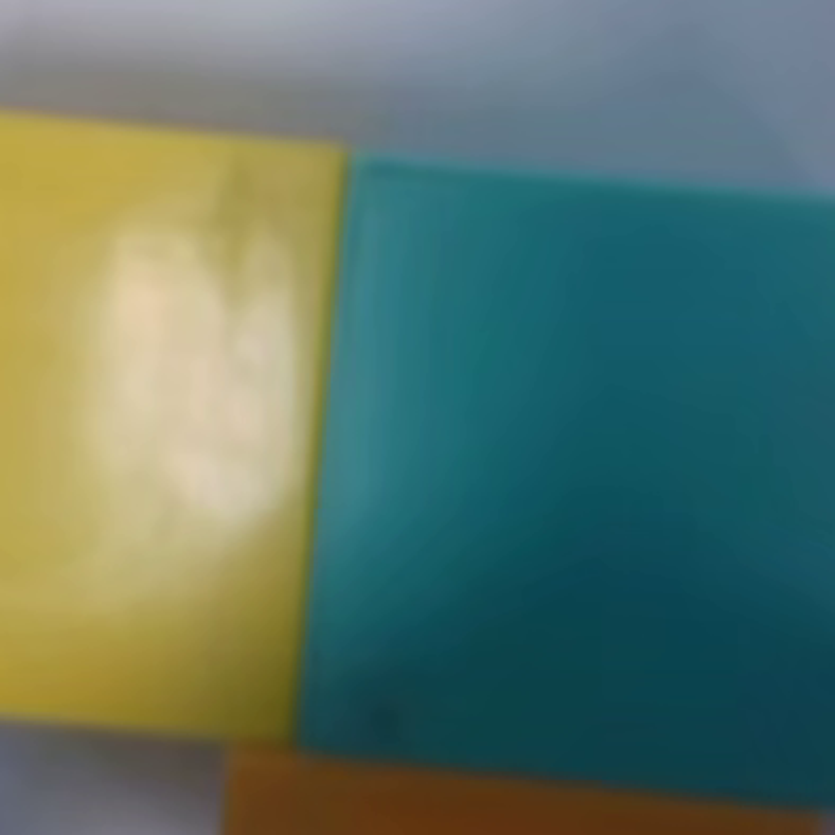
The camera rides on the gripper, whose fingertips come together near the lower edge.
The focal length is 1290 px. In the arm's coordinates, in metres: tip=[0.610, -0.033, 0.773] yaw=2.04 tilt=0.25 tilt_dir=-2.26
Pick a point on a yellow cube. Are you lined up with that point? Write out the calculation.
Yellow cube: at (1, 399)
Spot straight below the gripper: (373, 691)
Gap right in the image ≈ -0.026 m
Gap up in the image ≈ 0.039 m
Image right, in the arm's axes = (cos(yaw), sin(yaw)) = (cos(2.04), sin(2.04)) = (-0.452, 0.892)
Image up, in the arm's axes = (-sin(yaw), cos(yaw)) = (-0.892, -0.452)
Move = gap right × image right + gap up × image up = -0.026 × (-0.452, 0.892) + 0.039 × (-0.892, -0.452) = (-0.023, -0.041) m
Target = tip + move = (0.610, -0.033) + (-0.023, -0.041) = (0.587, -0.074) m
Length of the move = √((-0.023)² + (-0.041)²) = 0.047 m
Lined up (within 0.02 m)? 0.047 ≥ 0.02, so no
